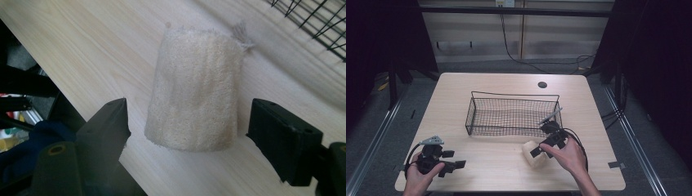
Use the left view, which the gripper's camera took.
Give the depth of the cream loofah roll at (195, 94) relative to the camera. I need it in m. 0.11 m
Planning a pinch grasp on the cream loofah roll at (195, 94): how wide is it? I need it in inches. 2 in
